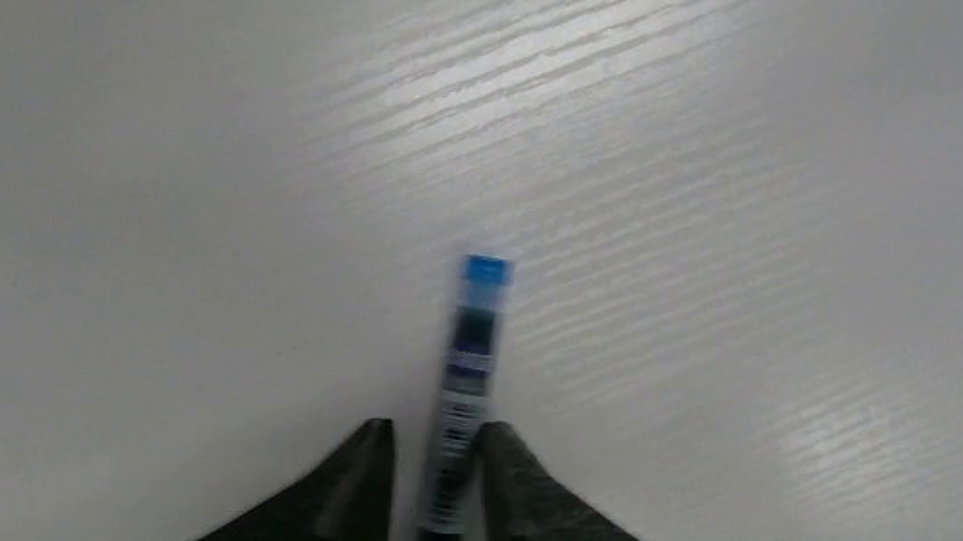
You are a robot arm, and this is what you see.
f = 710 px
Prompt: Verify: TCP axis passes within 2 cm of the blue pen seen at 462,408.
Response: yes

